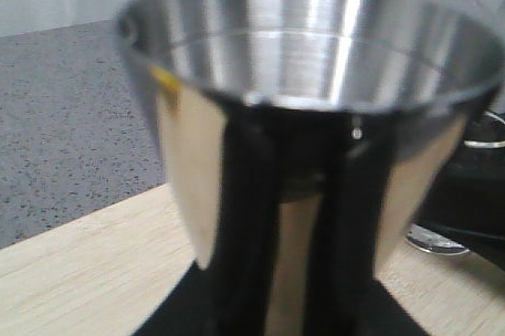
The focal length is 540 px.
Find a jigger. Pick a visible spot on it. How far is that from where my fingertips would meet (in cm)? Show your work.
Where the fingertips would meet: at (278, 270), depth ≈ 11.6 cm
Jigger: at (351, 143), depth ≈ 5.0 cm
Forward = object depth - fingertip depth = 5.0 - 11.6 = -6.6 cm
Right of the fingertips ≈ 0.7 cm
Down from the fingertips ≈ -3.0 cm
Distance = √(forward² + right² + down²) = √((-6.6)² + 0.7² + (-3.0)²) = 7.3 cm
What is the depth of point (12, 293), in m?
0.216
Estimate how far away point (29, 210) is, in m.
0.290
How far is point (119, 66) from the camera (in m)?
0.479
